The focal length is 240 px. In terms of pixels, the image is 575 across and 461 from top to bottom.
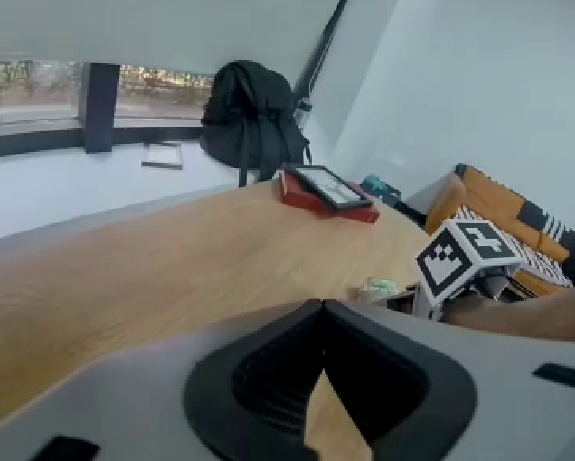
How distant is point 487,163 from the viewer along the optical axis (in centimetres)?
141.5

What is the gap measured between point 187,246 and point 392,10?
46.66 inches

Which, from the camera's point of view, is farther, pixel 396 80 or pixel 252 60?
pixel 396 80

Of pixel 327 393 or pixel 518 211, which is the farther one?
pixel 518 211

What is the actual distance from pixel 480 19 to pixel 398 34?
1.074 m

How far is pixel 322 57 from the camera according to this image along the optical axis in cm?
95.0

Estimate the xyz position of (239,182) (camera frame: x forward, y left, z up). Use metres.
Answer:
(0.676, 0.138, 0.134)

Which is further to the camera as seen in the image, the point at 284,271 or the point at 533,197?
the point at 533,197

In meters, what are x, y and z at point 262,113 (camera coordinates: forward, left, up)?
(0.687, 0.086, 0.362)

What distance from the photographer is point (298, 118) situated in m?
0.997

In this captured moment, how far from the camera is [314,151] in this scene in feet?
3.794

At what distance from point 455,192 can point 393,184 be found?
2.472 ft

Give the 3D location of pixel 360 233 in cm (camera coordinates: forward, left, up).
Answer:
(52.9, -16.5, -1.0)

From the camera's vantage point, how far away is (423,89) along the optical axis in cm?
147.4

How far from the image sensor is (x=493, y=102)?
4.006 ft

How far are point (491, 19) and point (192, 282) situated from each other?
7.792 feet

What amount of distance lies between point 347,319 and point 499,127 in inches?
82.55

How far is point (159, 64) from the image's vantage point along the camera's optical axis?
49.5 centimetres

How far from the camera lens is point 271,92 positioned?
0.695 metres

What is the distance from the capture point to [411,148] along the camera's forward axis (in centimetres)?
170.7

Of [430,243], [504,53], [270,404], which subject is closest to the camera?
[270,404]

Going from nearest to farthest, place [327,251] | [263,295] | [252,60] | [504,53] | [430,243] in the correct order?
1. [430,243]
2. [263,295]
3. [327,251]
4. [252,60]
5. [504,53]

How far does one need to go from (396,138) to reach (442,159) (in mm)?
417
